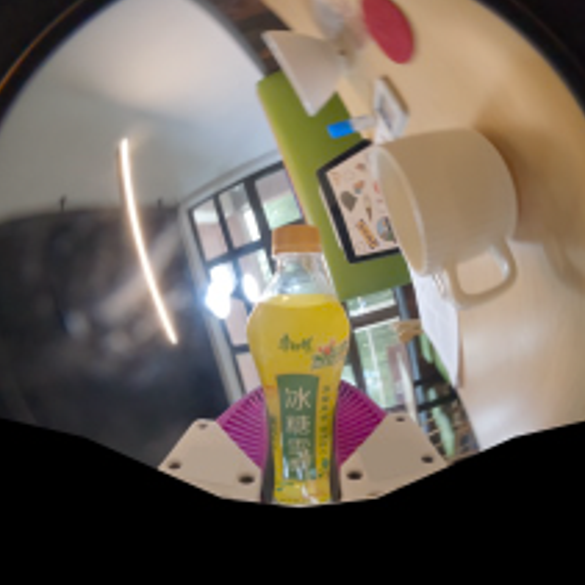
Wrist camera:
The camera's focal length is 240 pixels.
the spot at pixel (101, 289) depth ... 2.00 metres
the spot at pixel (403, 328) camera distance ... 1.76 metres
the spot at pixel (453, 395) camera distance ... 1.61 metres
line length the spot at pixel (256, 256) to the spot at pixel (378, 342) ... 2.01 metres
the spot at pixel (378, 342) range from camera ... 2.96 metres
viewer distance to the spot at pixel (242, 364) ... 3.53 metres
the spot at pixel (439, 389) depth value ... 2.37 metres
the spot at pixel (256, 256) depth estimate ... 3.31 metres
